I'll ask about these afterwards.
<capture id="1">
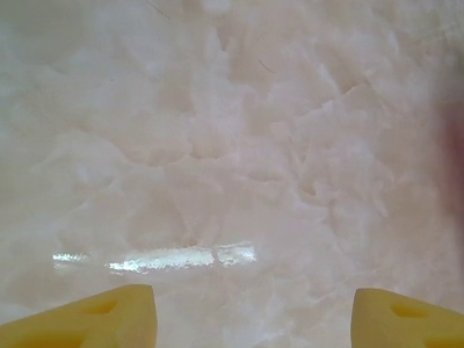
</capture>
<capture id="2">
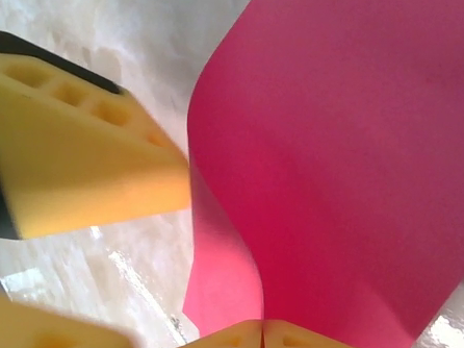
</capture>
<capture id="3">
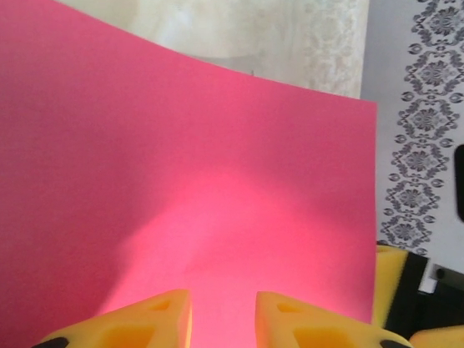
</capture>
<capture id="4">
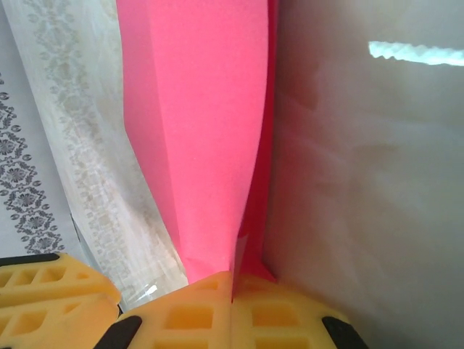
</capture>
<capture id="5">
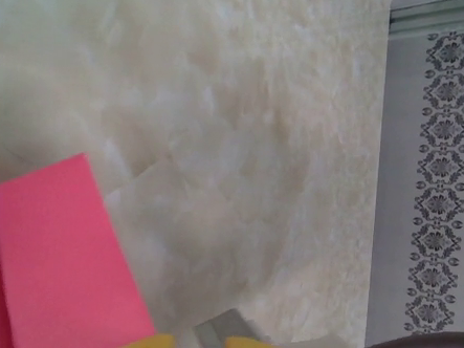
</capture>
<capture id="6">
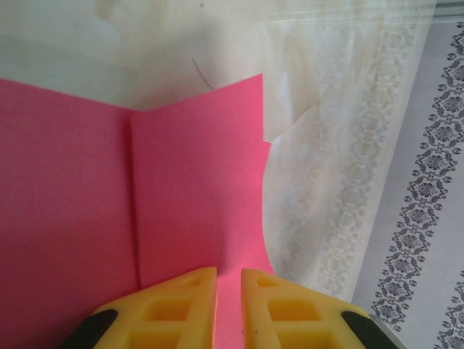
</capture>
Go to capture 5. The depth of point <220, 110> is 275 millimetres.
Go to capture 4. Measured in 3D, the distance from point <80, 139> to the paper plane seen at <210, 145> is 225 millimetres.
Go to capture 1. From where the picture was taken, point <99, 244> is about 208 millimetres away.
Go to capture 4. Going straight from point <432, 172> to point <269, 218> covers 44 millimetres.
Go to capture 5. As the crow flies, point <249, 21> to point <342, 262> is 333 millimetres.
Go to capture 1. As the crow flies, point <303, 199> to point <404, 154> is 109 millimetres.
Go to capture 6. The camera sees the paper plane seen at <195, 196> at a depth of 84 millimetres.
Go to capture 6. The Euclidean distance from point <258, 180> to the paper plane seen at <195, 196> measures 33 millimetres.
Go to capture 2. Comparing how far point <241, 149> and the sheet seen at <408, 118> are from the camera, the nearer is the sheet seen at <408, 118>.
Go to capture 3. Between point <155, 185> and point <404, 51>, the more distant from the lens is point <404, 51>.
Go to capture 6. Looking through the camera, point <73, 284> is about 60 millimetres away.
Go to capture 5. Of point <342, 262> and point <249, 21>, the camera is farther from point <342, 262>.
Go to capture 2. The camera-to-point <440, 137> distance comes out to 95 millimetres.
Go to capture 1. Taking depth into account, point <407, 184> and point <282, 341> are 153 millimetres apart.
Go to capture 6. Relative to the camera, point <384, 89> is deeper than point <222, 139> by 210 millimetres.
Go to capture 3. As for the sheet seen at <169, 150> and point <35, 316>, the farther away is the sheet seen at <169, 150>.
